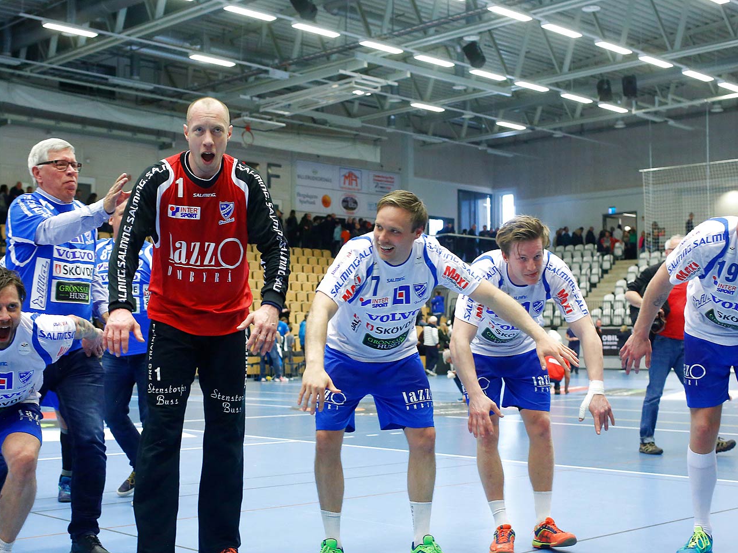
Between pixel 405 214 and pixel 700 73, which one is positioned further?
pixel 700 73

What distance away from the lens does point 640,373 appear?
78.0 feet

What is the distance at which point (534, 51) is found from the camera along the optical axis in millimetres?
28310

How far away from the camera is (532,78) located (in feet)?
84.7

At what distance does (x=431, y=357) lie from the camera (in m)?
23.5

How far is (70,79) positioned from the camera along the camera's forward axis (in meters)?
25.7

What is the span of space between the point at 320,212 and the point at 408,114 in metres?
5.19

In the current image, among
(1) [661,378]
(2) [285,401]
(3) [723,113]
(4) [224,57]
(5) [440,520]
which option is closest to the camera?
(5) [440,520]

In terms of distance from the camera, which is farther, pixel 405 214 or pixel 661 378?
pixel 661 378

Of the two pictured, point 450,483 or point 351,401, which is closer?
point 351,401

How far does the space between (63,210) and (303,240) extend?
2571 centimetres

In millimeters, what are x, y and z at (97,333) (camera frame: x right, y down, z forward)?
(-1305, 274, 4214)

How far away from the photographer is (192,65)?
27.6 metres

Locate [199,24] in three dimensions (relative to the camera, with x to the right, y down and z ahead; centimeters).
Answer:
(-469, -698, 2436)

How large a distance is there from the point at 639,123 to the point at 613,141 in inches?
48.0

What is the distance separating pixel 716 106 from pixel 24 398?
1294 inches

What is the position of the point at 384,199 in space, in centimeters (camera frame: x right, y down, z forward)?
(7, -36, 422)

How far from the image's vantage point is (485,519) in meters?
5.30

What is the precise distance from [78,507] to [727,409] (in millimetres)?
10729

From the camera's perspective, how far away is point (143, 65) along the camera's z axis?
91.2ft

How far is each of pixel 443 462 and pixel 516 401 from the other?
9.91 feet

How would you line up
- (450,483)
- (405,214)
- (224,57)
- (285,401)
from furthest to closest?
(224,57) > (285,401) > (450,483) > (405,214)

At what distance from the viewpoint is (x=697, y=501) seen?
4.44 m
